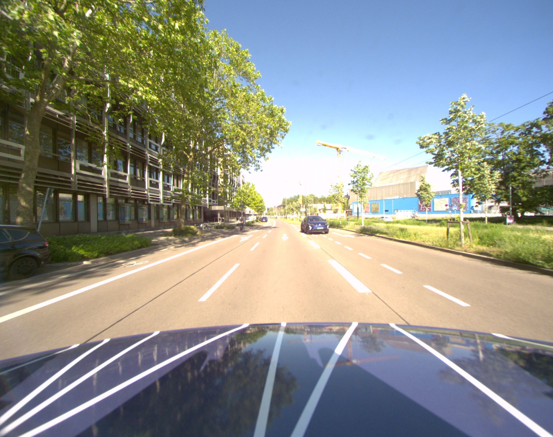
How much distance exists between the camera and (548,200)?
2723 cm

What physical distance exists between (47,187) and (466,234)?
2235 centimetres

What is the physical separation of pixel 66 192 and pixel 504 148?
153ft

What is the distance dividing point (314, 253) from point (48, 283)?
8.68m

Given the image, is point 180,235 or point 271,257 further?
point 180,235

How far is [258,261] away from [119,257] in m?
6.55

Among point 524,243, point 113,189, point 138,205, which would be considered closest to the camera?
point 524,243

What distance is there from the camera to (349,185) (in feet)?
62.2

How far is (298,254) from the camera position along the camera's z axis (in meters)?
9.09

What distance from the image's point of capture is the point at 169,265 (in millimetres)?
7960

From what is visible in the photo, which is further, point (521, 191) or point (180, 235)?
point (521, 191)

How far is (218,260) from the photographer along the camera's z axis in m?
8.45

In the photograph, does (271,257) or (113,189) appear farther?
(113,189)

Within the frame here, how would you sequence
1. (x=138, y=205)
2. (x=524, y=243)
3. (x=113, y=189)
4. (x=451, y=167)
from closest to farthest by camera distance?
1. (x=524, y=243)
2. (x=451, y=167)
3. (x=113, y=189)
4. (x=138, y=205)

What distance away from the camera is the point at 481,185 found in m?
17.7

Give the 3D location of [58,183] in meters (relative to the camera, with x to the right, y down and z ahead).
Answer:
(-14.27, -2.31, 14.41)

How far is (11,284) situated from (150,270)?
10.5 feet

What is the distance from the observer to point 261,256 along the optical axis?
9084 mm

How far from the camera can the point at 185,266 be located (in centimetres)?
773

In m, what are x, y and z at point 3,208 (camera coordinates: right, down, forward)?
(-14.56, -0.52, 11.88)

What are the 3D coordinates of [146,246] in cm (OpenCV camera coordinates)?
(-708, 151, 1190)

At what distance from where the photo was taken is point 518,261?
5299mm

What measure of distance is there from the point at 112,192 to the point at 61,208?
11.0 ft
